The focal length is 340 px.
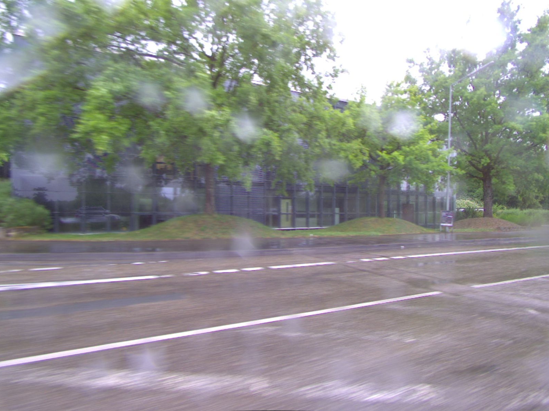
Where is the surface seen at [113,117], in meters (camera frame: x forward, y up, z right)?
(10.44, 2.60, -4.99)

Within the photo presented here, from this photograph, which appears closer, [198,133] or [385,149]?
[198,133]

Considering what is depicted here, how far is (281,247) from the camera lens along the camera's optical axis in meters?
10.8

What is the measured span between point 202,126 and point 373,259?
667cm

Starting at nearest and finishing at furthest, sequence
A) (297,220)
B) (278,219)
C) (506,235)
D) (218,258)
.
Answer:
(218,258), (506,235), (278,219), (297,220)

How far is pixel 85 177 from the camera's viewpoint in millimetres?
19576

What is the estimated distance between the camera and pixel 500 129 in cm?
2395

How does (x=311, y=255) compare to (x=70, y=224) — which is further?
(x=70, y=224)

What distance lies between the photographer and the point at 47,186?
18623mm

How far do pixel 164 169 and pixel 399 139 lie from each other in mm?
14376

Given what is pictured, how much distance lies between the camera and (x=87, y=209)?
19519mm

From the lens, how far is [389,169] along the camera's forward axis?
60.1 ft

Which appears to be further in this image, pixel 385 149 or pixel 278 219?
pixel 278 219

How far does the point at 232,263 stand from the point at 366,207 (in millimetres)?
24058

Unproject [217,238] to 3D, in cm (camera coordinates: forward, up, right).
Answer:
(1425, -135, -243)

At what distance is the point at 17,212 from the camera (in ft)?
41.7

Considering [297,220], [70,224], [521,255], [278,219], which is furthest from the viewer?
[297,220]

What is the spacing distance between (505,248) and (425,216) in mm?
23381

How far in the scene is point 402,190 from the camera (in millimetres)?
32764

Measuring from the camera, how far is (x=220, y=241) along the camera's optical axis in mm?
14119

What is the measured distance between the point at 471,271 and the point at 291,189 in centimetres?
1910

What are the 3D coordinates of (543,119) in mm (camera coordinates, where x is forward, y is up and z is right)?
(19933, 4873, 15790)

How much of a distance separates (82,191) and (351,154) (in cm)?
1520
